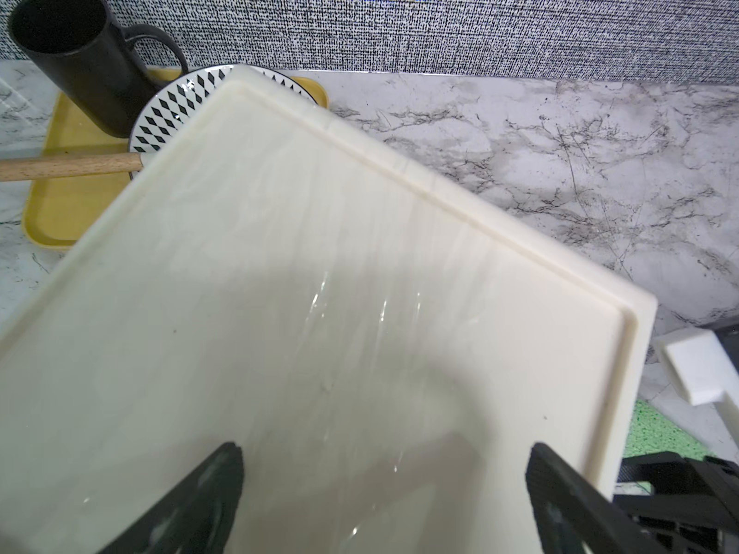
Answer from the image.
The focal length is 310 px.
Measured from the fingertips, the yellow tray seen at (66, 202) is 41.7 centimeters away.
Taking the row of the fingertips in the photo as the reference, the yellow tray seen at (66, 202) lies above it.
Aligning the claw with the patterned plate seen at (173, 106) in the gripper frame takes 22.3 centimeters to the left and 9.6 centimeters up.
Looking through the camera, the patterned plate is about 33.6 centimeters away.
